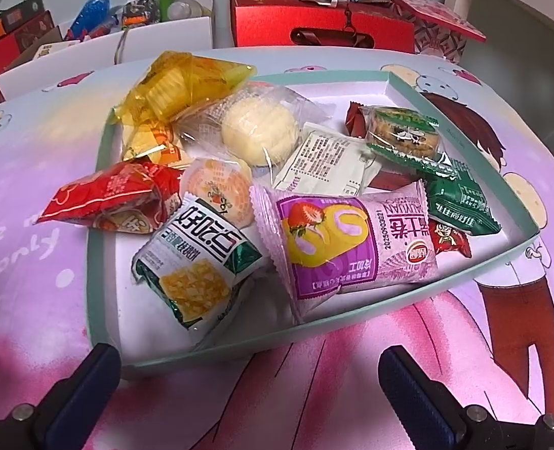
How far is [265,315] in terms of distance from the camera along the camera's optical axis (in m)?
0.16

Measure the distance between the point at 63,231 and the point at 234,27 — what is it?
1.427 feet

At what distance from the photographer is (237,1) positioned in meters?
0.45

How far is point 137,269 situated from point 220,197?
0.199 feet

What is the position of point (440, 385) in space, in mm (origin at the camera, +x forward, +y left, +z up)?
(76, -51, -46)

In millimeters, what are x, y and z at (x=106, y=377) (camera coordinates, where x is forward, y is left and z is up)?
(80, 54, -48)

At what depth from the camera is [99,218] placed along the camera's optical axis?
0.479 feet

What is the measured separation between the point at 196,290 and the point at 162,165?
0.283 ft

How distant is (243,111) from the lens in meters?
0.21

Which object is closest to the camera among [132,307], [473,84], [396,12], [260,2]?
[132,307]

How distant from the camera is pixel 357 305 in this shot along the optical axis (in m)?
0.16

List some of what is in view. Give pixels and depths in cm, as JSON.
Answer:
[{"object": "snacks", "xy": [282, 197], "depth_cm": 14.5}, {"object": "tray", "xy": [348, 321], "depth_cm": 13.9}]

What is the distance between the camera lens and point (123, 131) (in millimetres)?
249

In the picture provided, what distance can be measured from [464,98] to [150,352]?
0.42 meters

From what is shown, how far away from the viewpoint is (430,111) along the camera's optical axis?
0.26 meters

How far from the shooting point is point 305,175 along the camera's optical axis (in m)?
0.19

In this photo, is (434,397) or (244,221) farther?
(244,221)

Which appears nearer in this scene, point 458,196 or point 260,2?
point 458,196
